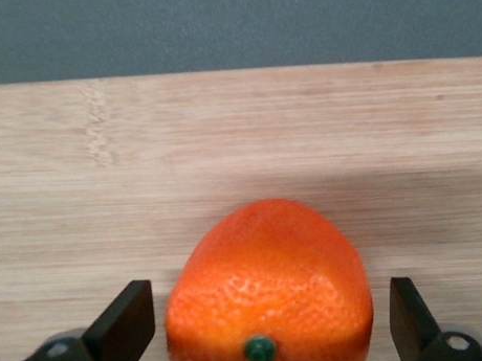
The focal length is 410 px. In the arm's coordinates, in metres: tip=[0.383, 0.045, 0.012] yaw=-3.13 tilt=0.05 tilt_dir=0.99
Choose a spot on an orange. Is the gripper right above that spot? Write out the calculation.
Orange: pixel (268, 315)
Going straight down, the gripper lands at: (273, 305)
Offset right in the image ≈ 0.004 m
Offset up in the image ≈ 0.024 m (as if seen from straight overhead; perspective puts the point's pixel below the landing spot)
Image right, in the arm's axes = (cos(yaw), sin(yaw)) = (cos(-3.13), sin(-3.13)) = (-1.000, -0.012)
Image up, in the arm's axes = (-sin(yaw), cos(yaw)) = (0.012, -1.000)
Move = offset right × image right + offset up × image up = 0.004 × (-1.000, -0.012) + 0.024 × (0.012, -1.000) = (-0.004, -0.024) m
New position = tip + move = (0.383, 0.045) + (-0.004, -0.024) = (0.379, 0.021) m
Length of the move = √((-0.004)² + (-0.024)²) = 0.024 m
Lined up (within 0.02 m)? 0.024 ≥ 0.02, so no
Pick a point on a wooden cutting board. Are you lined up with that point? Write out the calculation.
Wooden cutting board: pixel (474, 176)
Going straight down, the gripper lands at: (273, 305)
Offset right in the image ≈ 0.081 m
Offset up in the image ≈ 0.052 m
Image right, in the arm's axes = (cos(yaw), sin(yaw)) = (cos(-3.13), sin(-3.13)) = (-1.000, -0.012)
Image up, in the arm's axes = (-sin(yaw), cos(yaw)) = (0.012, -1.000)
Move = offset right × image right + offset up × image up = 0.081 × (-1.000, -0.012) + 0.052 × (0.012, -1.000) = (-0.080, -0.053) m
New position = tip + move = (0.383, 0.045) + (-0.080, -0.053) = (0.303, -0.008) m
Length of the move = √((-0.080)² + (-0.053)²) = 0.096 m
Lined up (within 0.02 m)? 0.096 ≥ 0.02, so no
